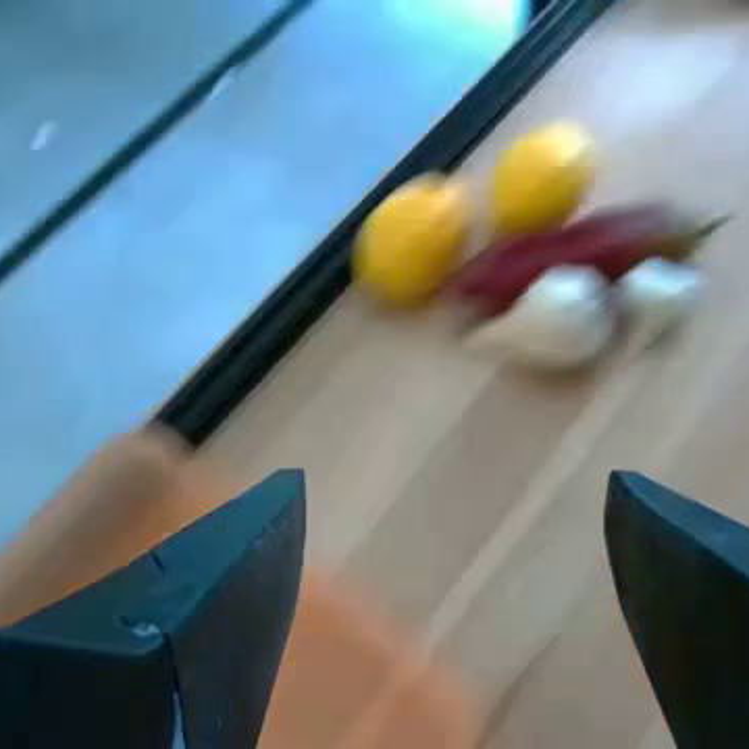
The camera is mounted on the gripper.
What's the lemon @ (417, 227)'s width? 5.0 cm
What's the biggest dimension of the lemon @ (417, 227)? 7.3 cm
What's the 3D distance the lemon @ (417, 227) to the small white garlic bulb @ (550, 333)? 8.6 cm
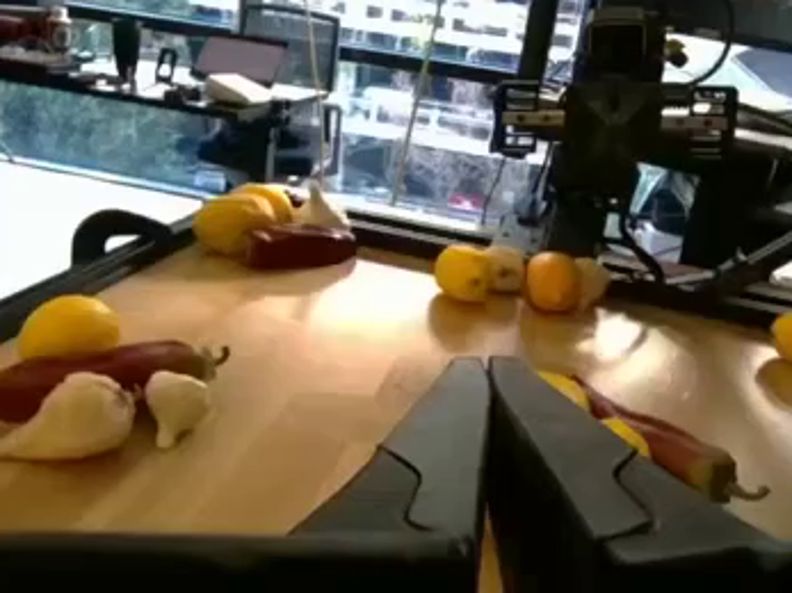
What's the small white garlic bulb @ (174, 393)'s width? 3.0 cm
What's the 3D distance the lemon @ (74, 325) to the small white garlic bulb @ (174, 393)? 8.5 cm
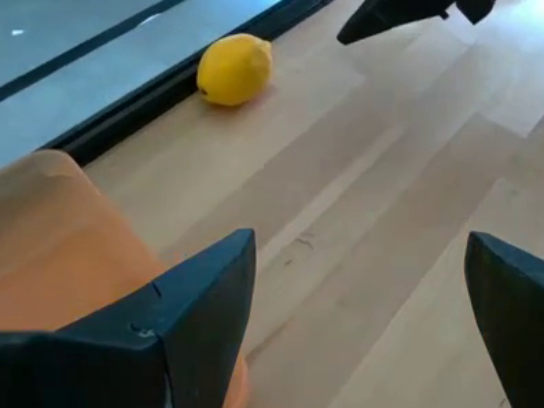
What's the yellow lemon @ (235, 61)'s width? 5.8 cm
